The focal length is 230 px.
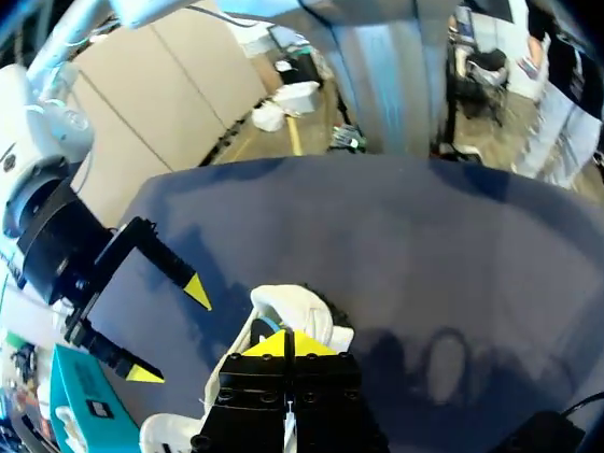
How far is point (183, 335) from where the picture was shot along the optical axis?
0.309 meters

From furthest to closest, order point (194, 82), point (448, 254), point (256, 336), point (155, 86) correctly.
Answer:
1. point (194, 82)
2. point (155, 86)
3. point (448, 254)
4. point (256, 336)

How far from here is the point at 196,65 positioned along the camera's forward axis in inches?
67.95

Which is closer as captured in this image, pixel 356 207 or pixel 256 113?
pixel 356 207

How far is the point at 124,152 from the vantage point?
144.3cm

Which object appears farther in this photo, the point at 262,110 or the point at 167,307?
the point at 262,110

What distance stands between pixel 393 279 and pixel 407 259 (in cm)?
3.1

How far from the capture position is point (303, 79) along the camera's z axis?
2.104 m

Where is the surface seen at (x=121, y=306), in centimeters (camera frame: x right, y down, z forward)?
(-45.9, 19.3, 41.6)

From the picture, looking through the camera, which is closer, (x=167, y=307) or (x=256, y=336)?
(x=256, y=336)

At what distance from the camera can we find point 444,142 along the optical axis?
0.854 metres

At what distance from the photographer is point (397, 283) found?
0.811ft

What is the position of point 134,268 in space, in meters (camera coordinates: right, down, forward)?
(-0.441, 0.102, 0.473)

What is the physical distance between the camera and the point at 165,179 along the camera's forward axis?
2.223ft

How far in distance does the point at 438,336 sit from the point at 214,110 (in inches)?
102.83

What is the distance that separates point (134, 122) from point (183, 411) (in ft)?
6.983

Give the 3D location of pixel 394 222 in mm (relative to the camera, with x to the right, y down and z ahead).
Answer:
(126, -7, 293)

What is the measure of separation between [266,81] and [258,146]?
1.147 metres

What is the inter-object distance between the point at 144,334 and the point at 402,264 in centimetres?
47.6

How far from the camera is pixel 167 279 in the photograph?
0.396 meters

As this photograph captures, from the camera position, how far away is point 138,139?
1.519 m

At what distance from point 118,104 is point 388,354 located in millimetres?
2268

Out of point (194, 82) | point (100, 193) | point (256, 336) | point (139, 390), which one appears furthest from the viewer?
point (194, 82)
